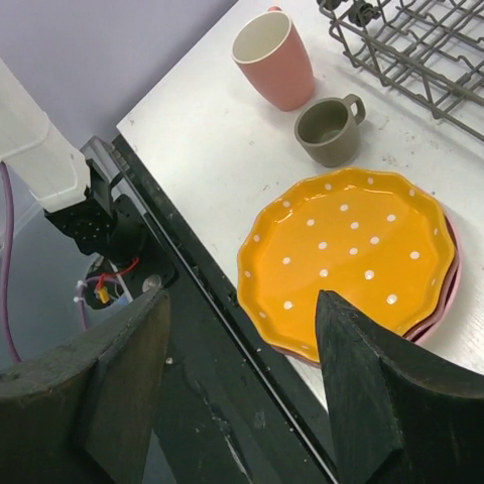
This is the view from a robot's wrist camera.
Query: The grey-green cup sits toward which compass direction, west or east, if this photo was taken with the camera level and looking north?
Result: east
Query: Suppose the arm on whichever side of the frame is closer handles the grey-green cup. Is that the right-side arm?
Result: yes
